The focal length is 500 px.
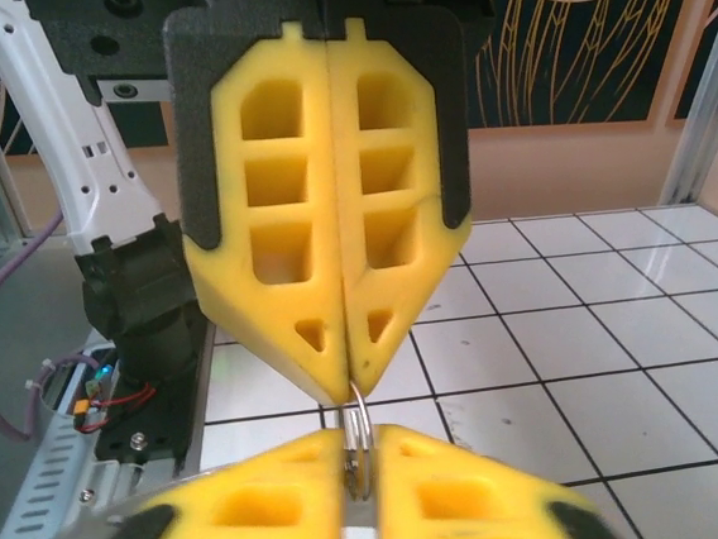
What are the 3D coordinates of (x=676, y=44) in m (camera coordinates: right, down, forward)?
(0.446, -0.315, 0.702)

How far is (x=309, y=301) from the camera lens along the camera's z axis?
0.275ft

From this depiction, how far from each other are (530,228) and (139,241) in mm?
520

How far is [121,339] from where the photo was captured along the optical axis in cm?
39.6

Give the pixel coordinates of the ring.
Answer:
[357,418]

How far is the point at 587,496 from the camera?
36.0 centimetres

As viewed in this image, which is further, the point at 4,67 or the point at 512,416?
the point at 512,416

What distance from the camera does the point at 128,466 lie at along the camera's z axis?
37.8cm

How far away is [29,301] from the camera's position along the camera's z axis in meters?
0.555

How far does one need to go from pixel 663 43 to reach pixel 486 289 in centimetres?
45.4

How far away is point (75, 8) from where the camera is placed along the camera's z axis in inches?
3.66

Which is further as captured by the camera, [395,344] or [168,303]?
[168,303]

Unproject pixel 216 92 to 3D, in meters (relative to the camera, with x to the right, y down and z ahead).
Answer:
(-0.023, -0.028, 0.079)

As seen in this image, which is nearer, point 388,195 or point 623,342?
point 388,195

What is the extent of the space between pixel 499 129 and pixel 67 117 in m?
0.568

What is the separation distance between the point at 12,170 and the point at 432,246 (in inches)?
28.84

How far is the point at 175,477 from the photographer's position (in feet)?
1.215

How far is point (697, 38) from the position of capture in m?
0.702
